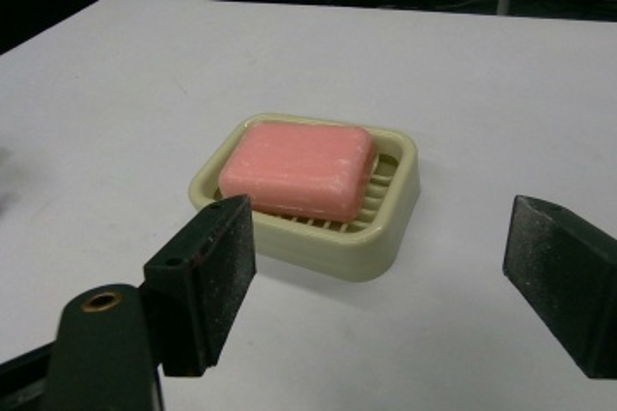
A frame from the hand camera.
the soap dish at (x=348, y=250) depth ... 7 in.
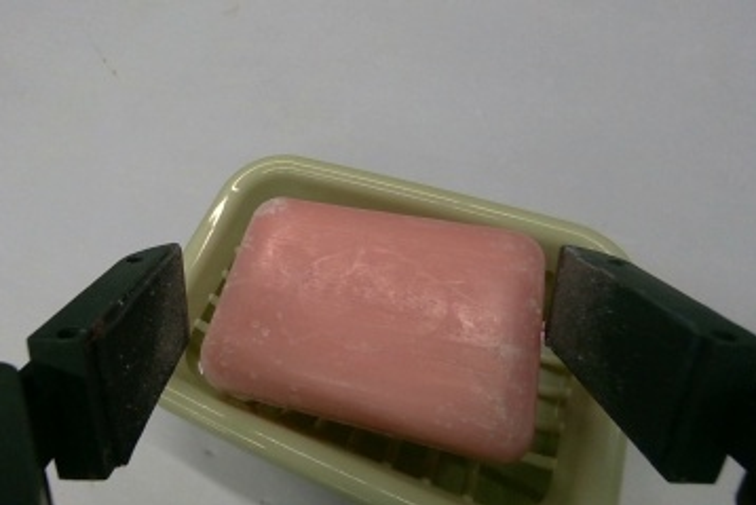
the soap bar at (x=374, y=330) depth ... 4 in.
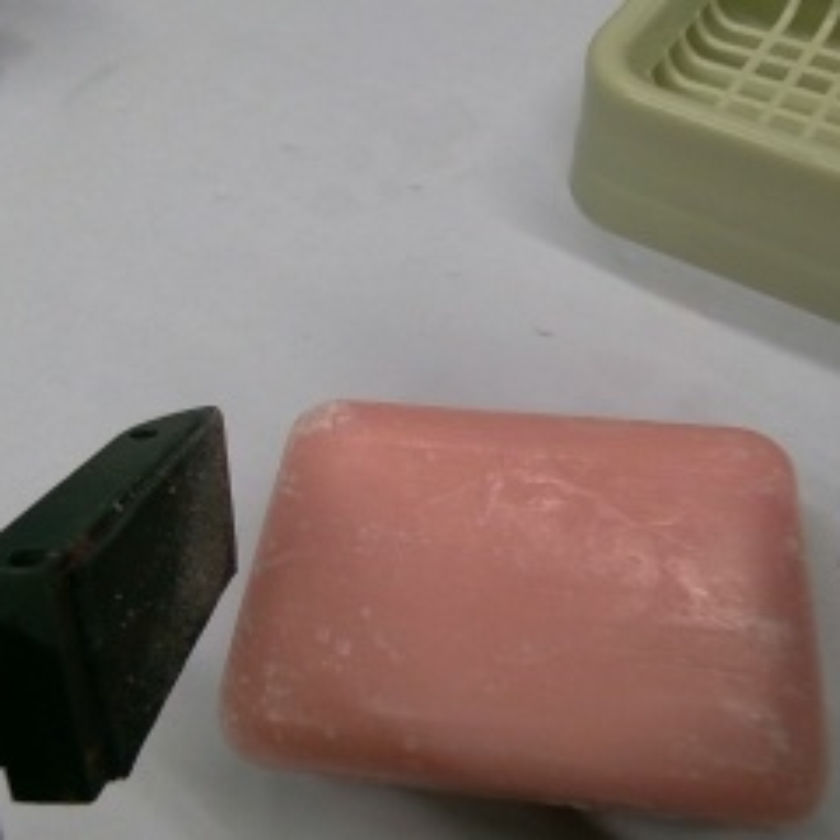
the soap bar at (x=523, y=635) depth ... 4 in.
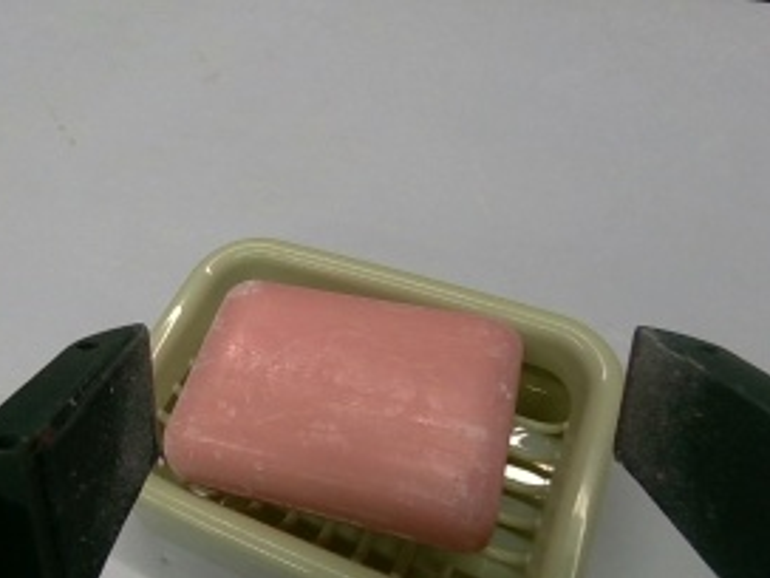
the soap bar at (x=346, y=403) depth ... 5 in.
